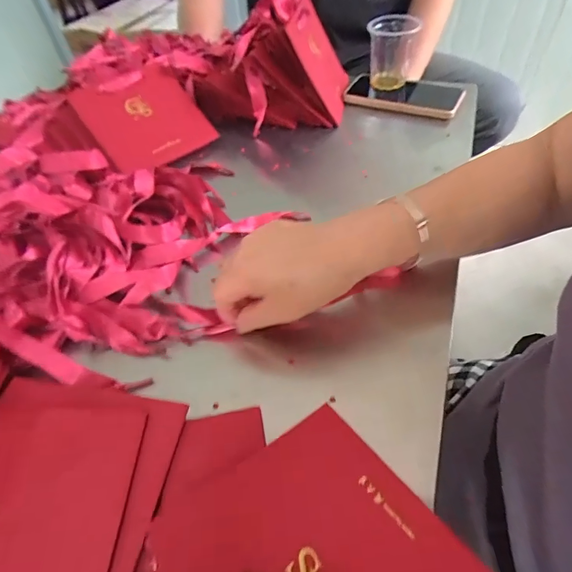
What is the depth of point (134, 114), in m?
0.499
